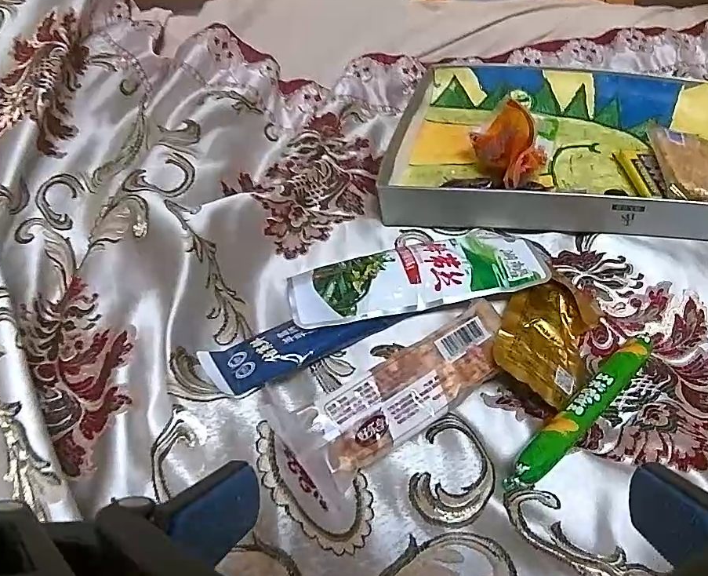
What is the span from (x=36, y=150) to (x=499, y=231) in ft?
1.282

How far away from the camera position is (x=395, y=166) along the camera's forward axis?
474 mm

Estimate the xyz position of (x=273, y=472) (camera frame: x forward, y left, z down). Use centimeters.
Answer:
(25.1, 3.8, 8.1)

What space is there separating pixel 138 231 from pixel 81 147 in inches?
7.79

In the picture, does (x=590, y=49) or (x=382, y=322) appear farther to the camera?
(x=590, y=49)

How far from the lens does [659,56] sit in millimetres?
574

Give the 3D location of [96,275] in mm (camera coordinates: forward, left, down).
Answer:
(359, 172, -11)

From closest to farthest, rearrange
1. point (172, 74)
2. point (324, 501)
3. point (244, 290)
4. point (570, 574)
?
point (570, 574), point (324, 501), point (244, 290), point (172, 74)

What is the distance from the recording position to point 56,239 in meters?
0.402

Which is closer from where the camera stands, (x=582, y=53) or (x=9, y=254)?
(x=9, y=254)

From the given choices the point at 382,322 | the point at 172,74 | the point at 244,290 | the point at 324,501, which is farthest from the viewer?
the point at 172,74

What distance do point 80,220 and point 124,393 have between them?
226mm

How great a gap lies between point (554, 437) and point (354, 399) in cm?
10.1

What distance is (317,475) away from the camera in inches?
10.08

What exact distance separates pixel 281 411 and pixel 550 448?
132mm

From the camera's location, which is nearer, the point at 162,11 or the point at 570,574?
the point at 570,574

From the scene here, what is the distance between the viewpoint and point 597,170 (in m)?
0.459

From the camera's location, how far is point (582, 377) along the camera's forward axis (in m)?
0.315

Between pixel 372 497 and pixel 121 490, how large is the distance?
0.122 meters

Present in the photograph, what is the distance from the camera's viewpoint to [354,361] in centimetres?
32.8

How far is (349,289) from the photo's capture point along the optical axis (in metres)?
0.342

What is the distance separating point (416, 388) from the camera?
283mm

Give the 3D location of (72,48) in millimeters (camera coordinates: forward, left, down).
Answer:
(480, 278, -230)
